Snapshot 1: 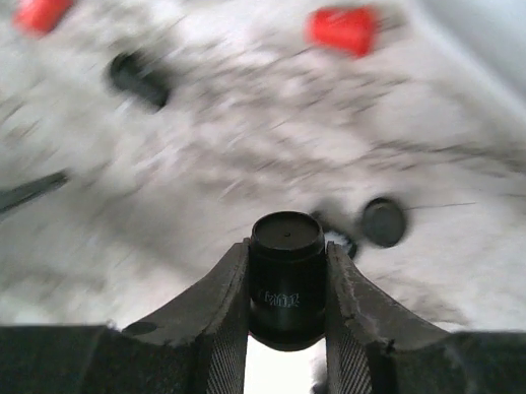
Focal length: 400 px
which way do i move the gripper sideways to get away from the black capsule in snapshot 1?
Right
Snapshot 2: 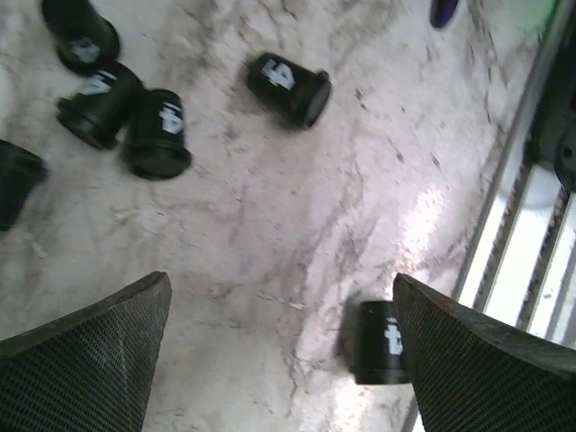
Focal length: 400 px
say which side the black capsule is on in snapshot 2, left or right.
Right
